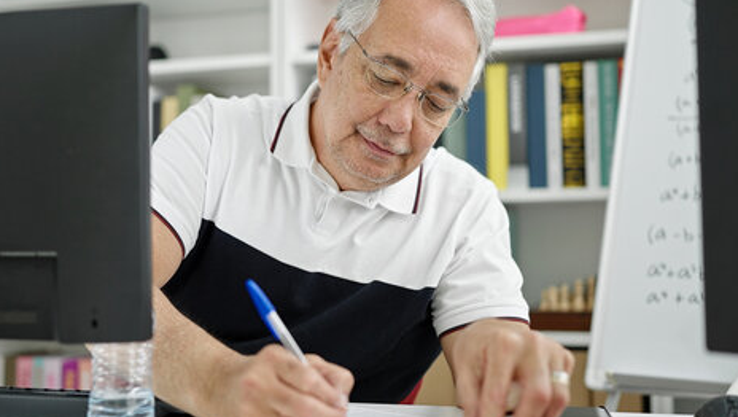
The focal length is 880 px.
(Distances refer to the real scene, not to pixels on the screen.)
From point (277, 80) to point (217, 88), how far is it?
44 cm

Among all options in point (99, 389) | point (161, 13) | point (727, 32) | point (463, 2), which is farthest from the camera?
point (161, 13)

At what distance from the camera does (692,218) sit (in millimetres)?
2057

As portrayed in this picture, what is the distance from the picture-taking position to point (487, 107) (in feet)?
7.70

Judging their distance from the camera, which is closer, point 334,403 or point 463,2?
point 334,403

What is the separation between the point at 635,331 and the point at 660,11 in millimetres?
792

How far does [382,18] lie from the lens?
1.31 m

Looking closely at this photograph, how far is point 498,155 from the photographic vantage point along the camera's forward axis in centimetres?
234

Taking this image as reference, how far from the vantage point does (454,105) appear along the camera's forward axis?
53.3 inches

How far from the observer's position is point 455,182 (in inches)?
59.4

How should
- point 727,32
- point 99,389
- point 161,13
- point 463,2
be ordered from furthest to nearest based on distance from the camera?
point 161,13
point 463,2
point 99,389
point 727,32

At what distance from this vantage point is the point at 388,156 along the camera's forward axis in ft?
4.42

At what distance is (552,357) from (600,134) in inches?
58.1

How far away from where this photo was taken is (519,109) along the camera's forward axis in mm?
2326

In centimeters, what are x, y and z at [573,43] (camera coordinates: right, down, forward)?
(54, -43, 229)

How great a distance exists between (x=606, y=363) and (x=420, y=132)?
1.00m

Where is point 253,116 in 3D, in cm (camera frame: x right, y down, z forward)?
(-20, -16, 152)

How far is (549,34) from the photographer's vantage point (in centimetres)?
232

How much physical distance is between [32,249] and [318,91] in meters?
0.77

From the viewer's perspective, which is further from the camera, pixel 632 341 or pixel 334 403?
pixel 632 341

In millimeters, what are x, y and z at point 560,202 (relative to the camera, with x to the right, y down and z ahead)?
(554, -17, 2537)

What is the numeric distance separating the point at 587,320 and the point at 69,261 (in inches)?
66.2
